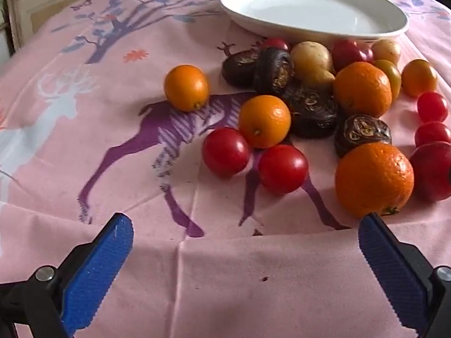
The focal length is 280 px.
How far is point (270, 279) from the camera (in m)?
0.12
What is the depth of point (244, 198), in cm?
16.4
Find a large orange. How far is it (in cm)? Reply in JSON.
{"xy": [374, 176], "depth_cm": 12.8}
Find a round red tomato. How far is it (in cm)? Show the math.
Location: (282, 164)
Edge pixels: (259, 175), (307, 163)
Apparent size = √((307 − 259)² + (175 − 163)²) = 49 px
True size ≈ 3.0 cm
Distance from the camera = focal length × true size ÷ apparent size = 280 × 3.0 ÷ 49 = 17.1 cm
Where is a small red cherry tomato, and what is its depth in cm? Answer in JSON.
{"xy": [432, 108], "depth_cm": 19.7}
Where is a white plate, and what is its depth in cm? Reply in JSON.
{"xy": [290, 8], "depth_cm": 40.6}
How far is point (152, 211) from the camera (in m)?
0.16
